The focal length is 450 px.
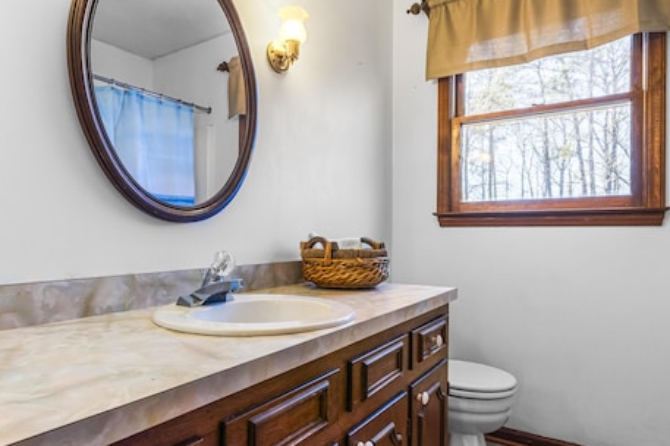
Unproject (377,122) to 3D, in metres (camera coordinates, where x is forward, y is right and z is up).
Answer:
(2.55, 0.23, 0.55)

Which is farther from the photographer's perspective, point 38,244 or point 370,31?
point 370,31

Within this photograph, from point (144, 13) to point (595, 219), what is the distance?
2.06m

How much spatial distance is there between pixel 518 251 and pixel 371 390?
1516 mm

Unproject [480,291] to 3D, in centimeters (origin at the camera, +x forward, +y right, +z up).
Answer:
(245, 77, -37)

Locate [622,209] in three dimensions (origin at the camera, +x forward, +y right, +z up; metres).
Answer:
(2.13, 1.30, 0.06)

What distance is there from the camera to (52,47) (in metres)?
1.03

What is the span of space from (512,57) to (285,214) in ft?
4.73

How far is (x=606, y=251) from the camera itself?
2.17 metres

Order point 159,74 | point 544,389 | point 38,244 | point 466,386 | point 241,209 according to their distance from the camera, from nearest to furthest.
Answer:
point 38,244 < point 159,74 < point 241,209 < point 466,386 < point 544,389

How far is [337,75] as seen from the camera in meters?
2.18

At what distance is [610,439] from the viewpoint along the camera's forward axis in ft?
7.00

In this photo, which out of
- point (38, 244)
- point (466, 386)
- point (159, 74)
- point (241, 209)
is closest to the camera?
point (38, 244)

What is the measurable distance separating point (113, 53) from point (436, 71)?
1812 mm

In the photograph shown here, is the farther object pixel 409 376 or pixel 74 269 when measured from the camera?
pixel 409 376

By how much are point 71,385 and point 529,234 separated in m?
2.21

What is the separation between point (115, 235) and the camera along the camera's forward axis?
115 centimetres

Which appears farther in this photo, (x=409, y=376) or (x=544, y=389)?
(x=544, y=389)

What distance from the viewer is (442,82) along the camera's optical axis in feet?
8.47

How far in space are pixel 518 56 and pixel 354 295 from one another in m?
1.58

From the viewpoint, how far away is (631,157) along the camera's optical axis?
2.15 meters

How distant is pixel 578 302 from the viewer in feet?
7.30

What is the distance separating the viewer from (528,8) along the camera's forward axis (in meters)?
2.32
